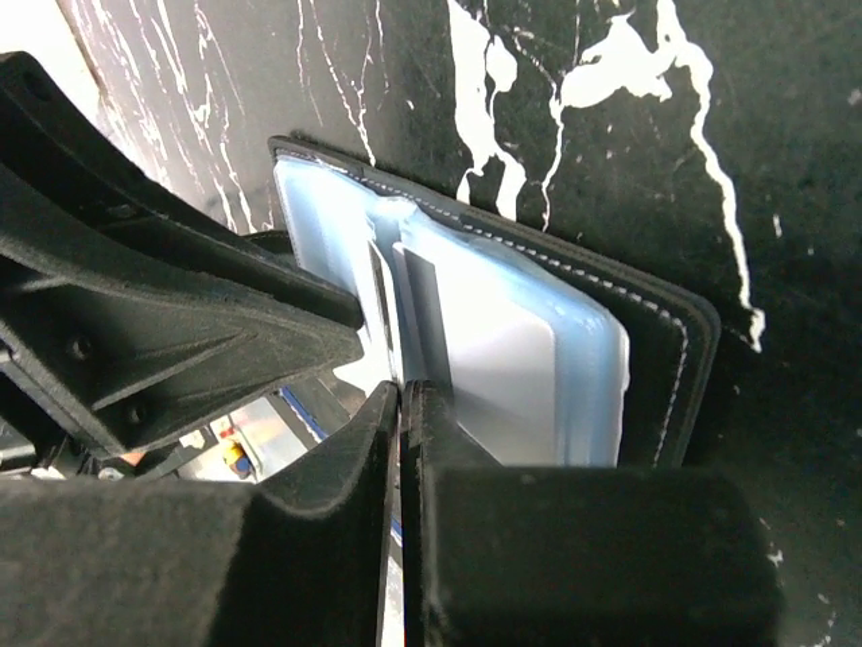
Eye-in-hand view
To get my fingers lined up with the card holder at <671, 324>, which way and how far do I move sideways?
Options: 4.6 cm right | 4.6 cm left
4.6 cm right
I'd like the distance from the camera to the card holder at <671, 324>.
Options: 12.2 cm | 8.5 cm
8.5 cm
